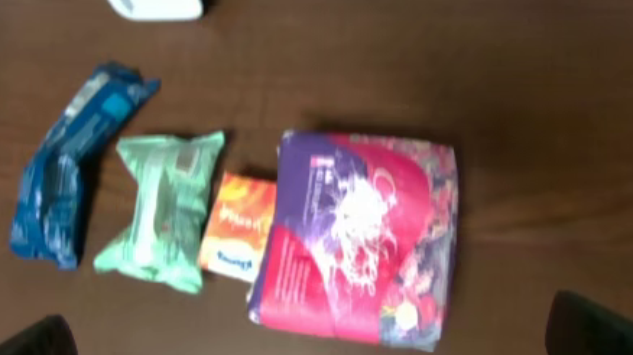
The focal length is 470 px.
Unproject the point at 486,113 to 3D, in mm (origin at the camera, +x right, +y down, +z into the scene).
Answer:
(129, -49, 362)

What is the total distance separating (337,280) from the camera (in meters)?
0.290

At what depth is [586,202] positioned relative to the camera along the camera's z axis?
0.337 metres

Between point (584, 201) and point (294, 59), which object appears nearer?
point (584, 201)

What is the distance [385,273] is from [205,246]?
130mm

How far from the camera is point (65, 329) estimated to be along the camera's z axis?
9.1 cm

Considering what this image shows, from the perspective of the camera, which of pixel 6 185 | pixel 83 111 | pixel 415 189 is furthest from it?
pixel 6 185

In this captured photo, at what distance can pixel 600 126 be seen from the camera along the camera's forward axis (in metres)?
0.349

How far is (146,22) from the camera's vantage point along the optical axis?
1.395ft

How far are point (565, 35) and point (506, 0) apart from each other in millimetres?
54

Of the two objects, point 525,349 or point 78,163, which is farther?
point 78,163

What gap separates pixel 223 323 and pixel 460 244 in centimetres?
18.3

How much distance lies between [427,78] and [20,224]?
340 millimetres

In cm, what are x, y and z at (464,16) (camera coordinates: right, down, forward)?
(12.1, -13.2, 38.5)

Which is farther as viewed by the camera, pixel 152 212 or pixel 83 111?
pixel 83 111

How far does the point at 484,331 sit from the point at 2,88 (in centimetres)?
46.6

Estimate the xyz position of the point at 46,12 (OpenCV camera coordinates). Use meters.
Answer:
(-0.265, -0.163, 0.444)

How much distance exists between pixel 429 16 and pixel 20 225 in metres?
0.368

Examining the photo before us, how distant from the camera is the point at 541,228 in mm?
337

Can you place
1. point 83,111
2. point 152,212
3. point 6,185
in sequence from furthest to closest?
point 6,185 > point 83,111 > point 152,212

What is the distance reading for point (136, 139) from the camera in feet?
1.199

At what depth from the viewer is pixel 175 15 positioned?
1.355ft

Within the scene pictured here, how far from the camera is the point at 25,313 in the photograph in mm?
371
